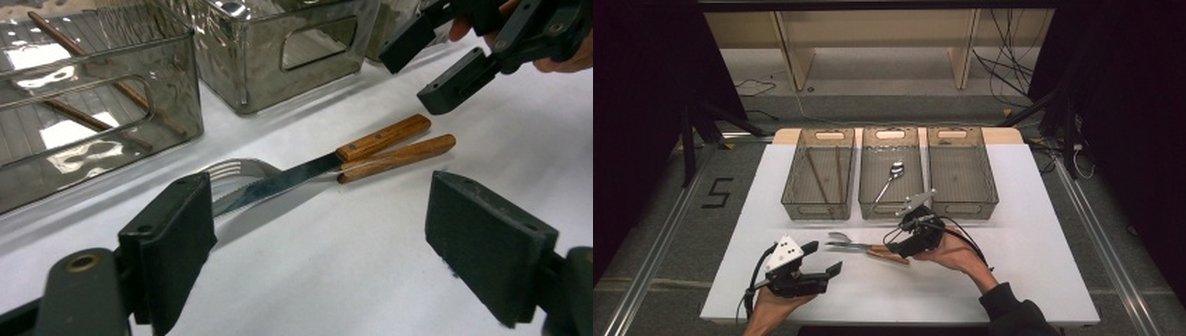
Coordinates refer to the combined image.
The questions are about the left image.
Range to the surface at (320, 223)?
(A) 0.090m
(B) 0.184m
(C) 0.044m
(D) 0.022m
Answer:
(B)
Checking: how far is the fork seen at (233, 168) from my camera right now?
(A) 0.417m
(B) 0.204m
(C) 0.852m
Answer:
(B)
Do you think the surface at (233, 280) or the knife seen at (329, 164) is closer to the camera?
(A) the surface at (233, 280)
(B) the knife seen at (329, 164)
Answer:
(A)
I wonder if the surface at (80, 235) is further away from the camera than the surface at (481, 97).
(A) No
(B) Yes
Answer:
(A)
Let me check the distance from the fork seen at (233, 168) to the knife seen at (329, 164).
(A) 0.033m
(B) 0.064m
(C) 0.122m
(D) 0.017m
Answer:
(B)
Estimate the distance that separates the surface at (481, 97) and the surface at (233, 280).
(A) 0.174m
(B) 0.516m
(C) 0.300m
Answer:
(C)
